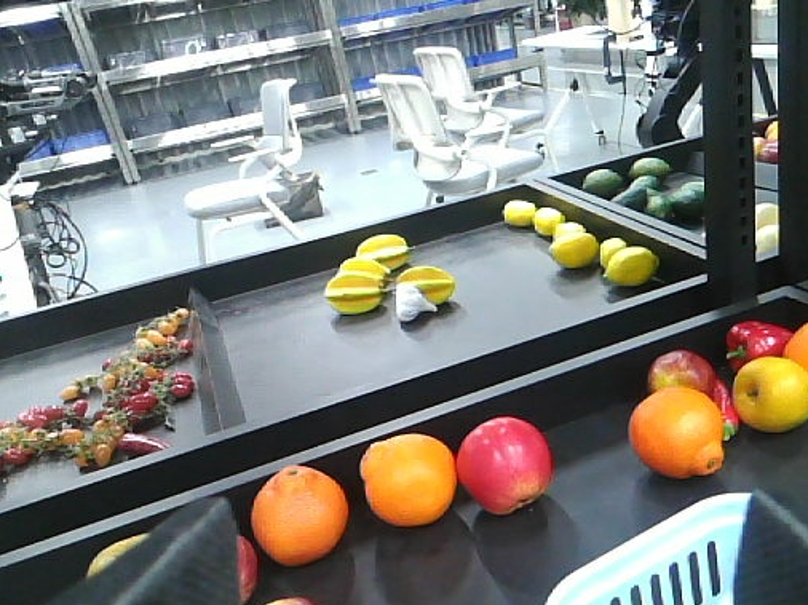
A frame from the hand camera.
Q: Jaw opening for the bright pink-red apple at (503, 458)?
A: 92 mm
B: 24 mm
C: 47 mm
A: A
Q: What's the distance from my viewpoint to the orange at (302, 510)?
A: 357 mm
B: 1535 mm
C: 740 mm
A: C
